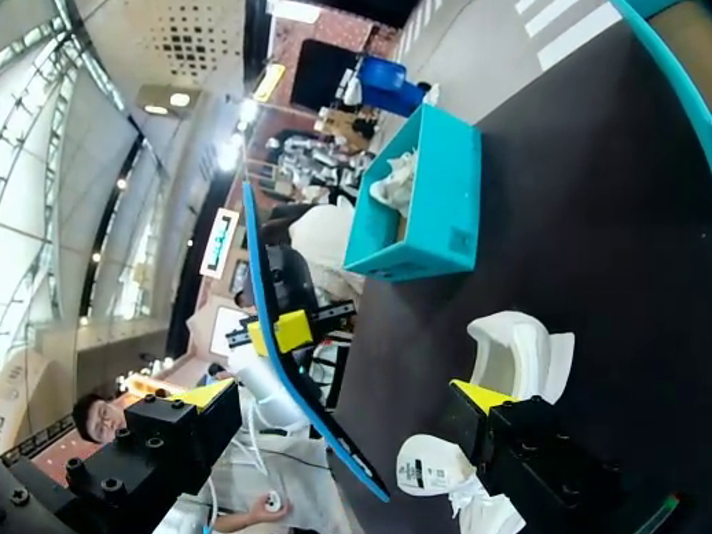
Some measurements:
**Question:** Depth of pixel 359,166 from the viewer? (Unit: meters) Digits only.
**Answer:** 4.38

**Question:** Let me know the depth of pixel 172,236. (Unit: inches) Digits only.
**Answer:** 246

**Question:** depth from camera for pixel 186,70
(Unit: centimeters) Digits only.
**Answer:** 473

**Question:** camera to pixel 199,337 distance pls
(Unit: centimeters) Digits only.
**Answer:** 653

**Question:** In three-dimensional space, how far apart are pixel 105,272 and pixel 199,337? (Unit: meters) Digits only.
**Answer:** 3.01

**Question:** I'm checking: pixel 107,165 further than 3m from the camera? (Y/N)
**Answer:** Y.

